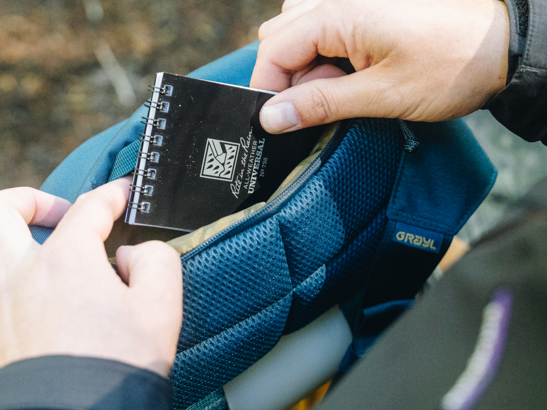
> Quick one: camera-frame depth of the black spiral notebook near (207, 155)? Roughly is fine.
The black spiral notebook near (207, 155) sits about 0.30 m away.
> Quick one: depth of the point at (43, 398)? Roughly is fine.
The point at (43, 398) sits about 0.22 m away.
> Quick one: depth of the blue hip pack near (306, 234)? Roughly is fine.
The blue hip pack near (306, 234) sits about 0.30 m away.
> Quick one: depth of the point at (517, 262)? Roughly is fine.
The point at (517, 262) sits about 0.19 m away.
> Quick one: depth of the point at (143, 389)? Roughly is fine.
The point at (143, 389) sits about 0.23 m away.
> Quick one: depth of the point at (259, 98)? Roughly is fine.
The point at (259, 98) sits about 0.31 m away.
